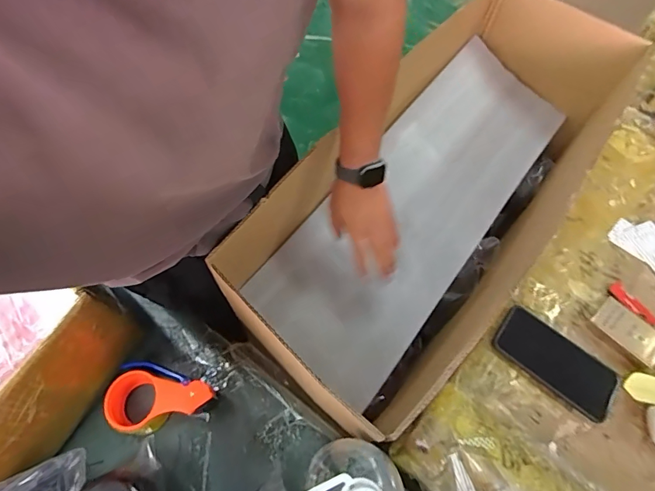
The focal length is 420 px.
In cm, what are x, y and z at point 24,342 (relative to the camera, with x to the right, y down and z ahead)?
(-44.3, 13.7, 60.1)

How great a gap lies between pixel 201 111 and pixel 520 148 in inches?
30.51

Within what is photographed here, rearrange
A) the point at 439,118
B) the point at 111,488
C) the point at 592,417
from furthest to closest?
1. the point at 439,118
2. the point at 592,417
3. the point at 111,488

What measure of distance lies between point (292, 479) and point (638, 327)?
53.7cm

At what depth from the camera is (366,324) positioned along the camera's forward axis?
29.64 inches

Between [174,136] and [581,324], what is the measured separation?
651 millimetres

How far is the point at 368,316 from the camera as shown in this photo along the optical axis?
0.75m

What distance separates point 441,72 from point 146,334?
29.82 inches

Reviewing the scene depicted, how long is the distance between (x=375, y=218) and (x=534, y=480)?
38.9 centimetres

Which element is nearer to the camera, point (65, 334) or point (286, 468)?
point (65, 334)

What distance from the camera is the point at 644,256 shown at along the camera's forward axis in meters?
0.72

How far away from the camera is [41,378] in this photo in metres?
0.51

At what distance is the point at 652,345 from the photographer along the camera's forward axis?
0.65 m

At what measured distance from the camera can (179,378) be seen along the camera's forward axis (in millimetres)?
645

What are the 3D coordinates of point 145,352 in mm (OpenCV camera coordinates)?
(-309, 174, 709)

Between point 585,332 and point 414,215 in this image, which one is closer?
point 585,332

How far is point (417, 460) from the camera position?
605 millimetres

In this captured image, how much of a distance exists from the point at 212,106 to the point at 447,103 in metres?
0.68

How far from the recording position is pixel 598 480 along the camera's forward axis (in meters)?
0.59

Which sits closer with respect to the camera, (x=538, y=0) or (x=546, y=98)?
(x=538, y=0)

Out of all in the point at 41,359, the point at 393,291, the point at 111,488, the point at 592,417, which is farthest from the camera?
the point at 393,291

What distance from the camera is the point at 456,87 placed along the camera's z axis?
87.0cm

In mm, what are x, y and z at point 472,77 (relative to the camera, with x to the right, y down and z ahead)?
(304, -363, 884)
